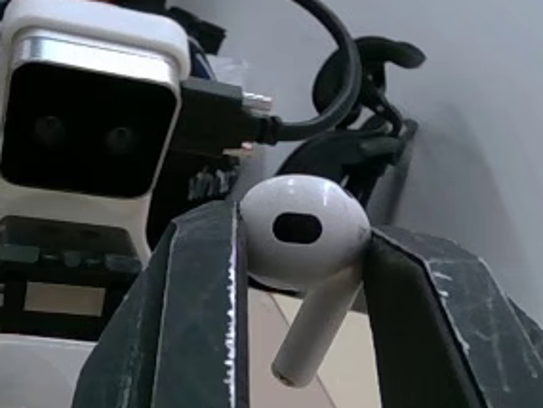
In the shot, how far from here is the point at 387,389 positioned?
0.085 m

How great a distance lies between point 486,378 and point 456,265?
0.69 inches

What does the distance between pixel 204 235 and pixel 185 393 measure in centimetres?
2.5

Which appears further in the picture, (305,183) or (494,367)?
(305,183)

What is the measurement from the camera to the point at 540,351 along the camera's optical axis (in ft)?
0.223

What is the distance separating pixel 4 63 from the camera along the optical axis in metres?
0.176

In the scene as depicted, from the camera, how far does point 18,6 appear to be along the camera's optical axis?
17.5 cm

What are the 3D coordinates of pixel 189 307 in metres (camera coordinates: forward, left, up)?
(0.069, 0.008, -0.009)

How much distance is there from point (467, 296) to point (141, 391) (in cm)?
3.3

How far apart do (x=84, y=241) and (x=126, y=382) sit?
0.420 ft

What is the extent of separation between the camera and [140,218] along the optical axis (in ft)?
0.652

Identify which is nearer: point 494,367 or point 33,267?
point 494,367

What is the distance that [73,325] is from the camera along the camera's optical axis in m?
0.181

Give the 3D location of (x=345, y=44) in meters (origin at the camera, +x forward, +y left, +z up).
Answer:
(0.243, -0.024, 0.052)

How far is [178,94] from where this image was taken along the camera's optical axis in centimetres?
17.9

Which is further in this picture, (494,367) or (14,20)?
(14,20)

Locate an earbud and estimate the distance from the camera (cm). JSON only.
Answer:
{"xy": [301, 246], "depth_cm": 10.0}

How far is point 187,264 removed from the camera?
0.076 metres
